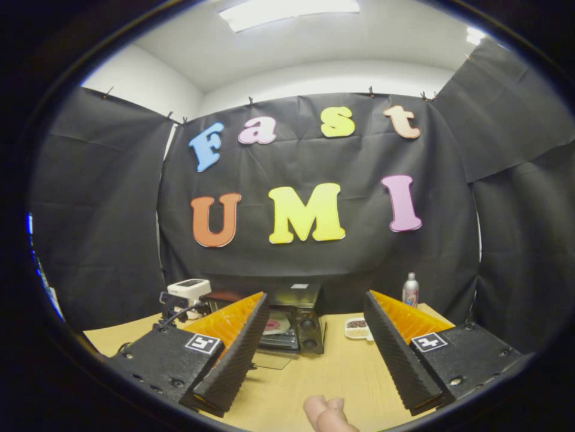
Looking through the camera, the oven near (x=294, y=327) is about 0.398 meters away.
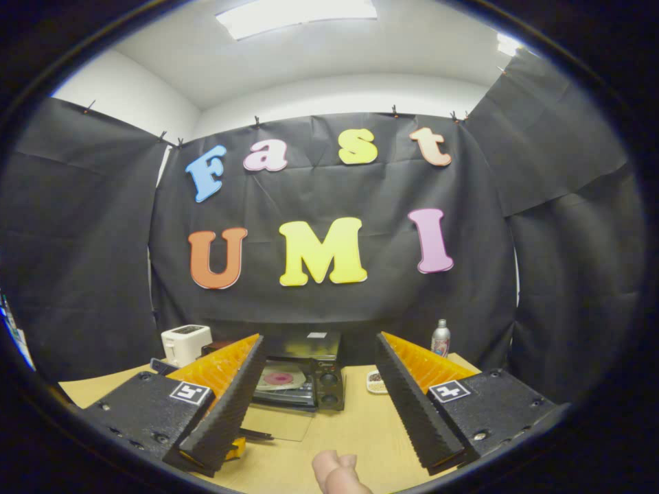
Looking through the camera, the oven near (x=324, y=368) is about 0.396 meters away.
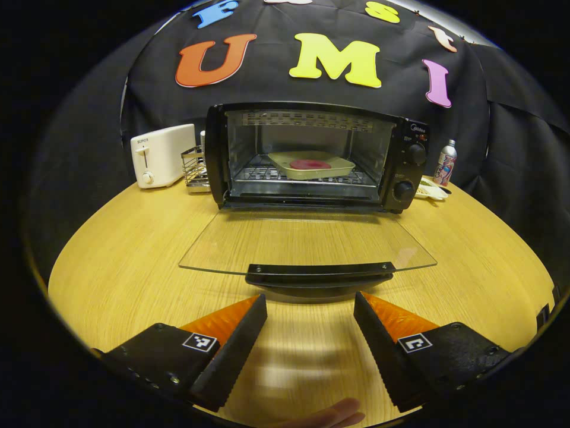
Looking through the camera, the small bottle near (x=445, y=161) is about 0.398 meters away.
